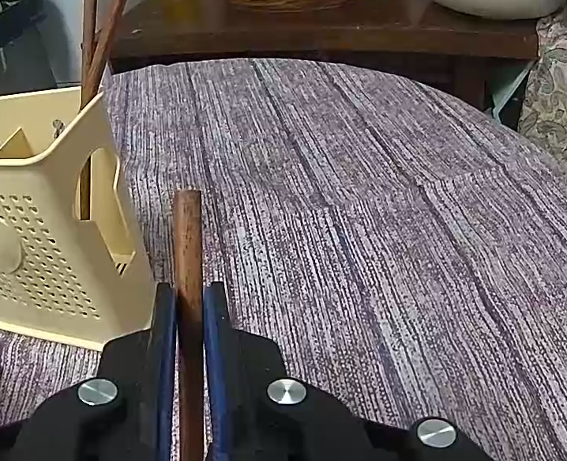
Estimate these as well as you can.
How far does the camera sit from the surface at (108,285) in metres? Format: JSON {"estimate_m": 0.258}
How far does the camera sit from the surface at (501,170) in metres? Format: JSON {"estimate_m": 0.387}
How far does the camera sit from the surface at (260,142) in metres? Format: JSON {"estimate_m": 0.459}
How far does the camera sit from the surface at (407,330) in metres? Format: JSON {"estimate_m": 0.287}
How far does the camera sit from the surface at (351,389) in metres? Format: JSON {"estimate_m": 0.265}
